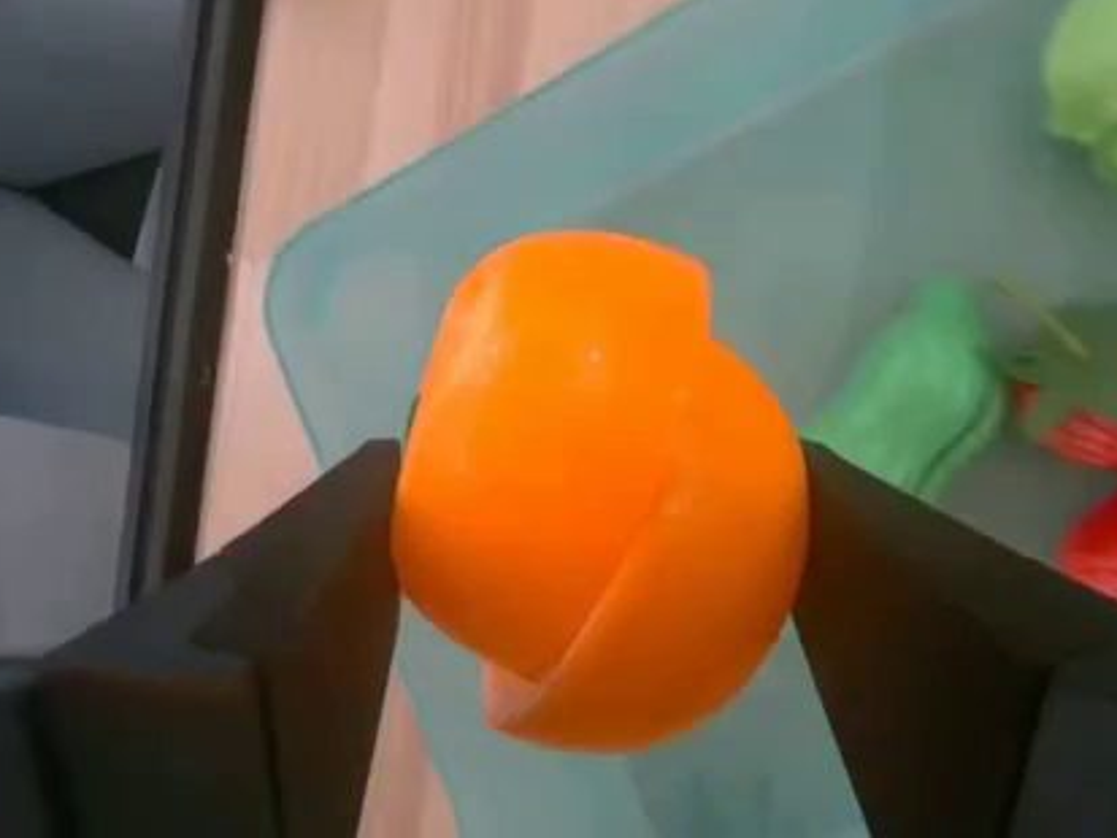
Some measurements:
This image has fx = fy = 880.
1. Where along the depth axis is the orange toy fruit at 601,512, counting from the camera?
About 8.4 centimetres.
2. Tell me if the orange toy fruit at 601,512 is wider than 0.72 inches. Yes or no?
yes
